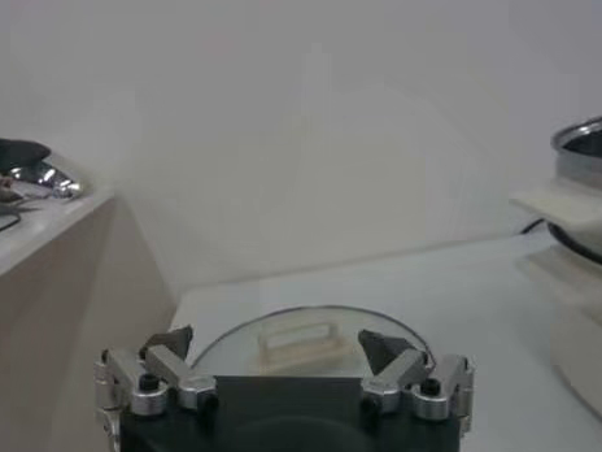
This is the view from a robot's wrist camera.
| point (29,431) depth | 80.5 centimetres |
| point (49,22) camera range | 59.3 centimetres |
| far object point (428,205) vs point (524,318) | point (428,205) |
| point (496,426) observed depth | 38.3 centimetres |
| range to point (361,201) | 70.4 centimetres |
